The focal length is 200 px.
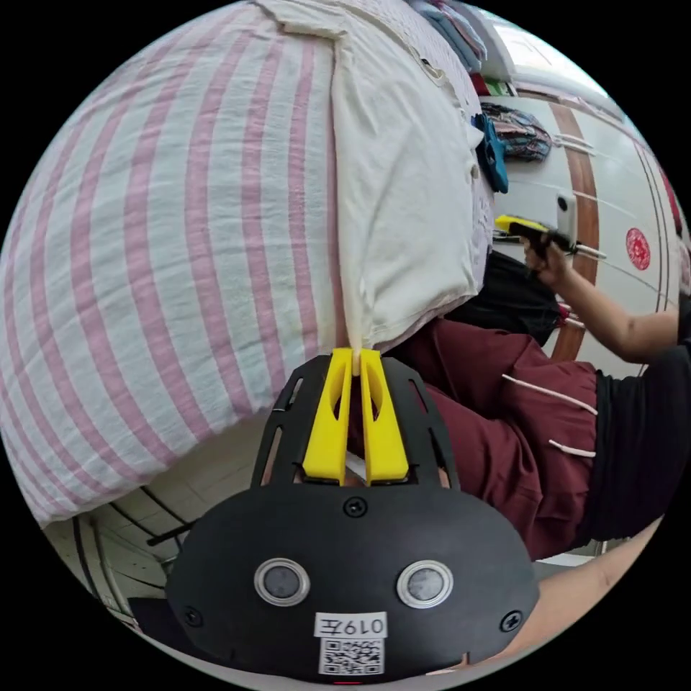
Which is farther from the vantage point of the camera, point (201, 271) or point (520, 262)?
point (520, 262)

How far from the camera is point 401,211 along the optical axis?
0.854 ft

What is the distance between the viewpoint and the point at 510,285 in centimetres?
151.4

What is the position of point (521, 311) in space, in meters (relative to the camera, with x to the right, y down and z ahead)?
(1.674, -0.388, 1.527)

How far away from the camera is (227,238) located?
0.127m

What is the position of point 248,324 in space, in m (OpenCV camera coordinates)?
(-0.087, -0.023, 0.163)

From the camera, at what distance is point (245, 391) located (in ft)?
0.577

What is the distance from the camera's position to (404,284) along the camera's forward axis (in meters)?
0.307

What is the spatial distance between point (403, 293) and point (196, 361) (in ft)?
0.940

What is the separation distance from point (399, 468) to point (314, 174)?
247mm

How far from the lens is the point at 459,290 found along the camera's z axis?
528mm

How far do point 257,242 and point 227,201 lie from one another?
4.4cm

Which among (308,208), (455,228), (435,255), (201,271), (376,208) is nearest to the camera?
(201,271)

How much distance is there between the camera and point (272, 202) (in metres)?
0.143

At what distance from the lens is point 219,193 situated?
0.355 ft

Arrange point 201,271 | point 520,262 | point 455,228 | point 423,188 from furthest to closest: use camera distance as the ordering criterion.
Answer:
point 520,262, point 455,228, point 423,188, point 201,271

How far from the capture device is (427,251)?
34.7 centimetres

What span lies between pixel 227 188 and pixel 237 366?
0.496 ft

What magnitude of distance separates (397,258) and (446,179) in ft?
1.096

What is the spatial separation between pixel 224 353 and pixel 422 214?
1.238 ft

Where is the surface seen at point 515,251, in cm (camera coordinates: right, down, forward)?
(167.9, -100.9, 149.3)

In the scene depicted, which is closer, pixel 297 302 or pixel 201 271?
pixel 201 271

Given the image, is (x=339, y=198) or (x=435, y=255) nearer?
(x=339, y=198)
